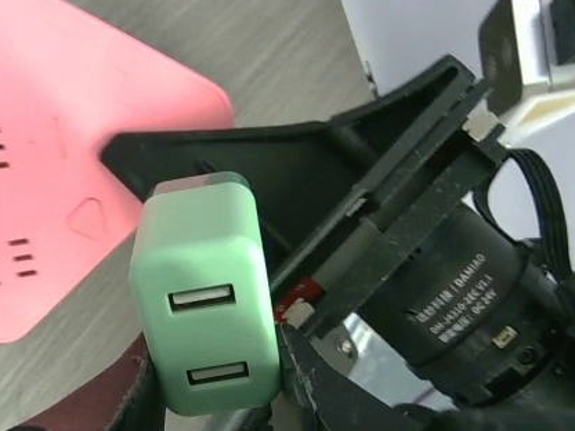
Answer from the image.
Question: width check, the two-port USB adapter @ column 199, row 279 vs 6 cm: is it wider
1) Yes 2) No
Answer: 2

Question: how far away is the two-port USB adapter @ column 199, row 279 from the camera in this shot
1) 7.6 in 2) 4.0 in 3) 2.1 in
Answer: 2

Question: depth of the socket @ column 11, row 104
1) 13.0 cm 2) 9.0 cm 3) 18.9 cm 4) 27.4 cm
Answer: 3

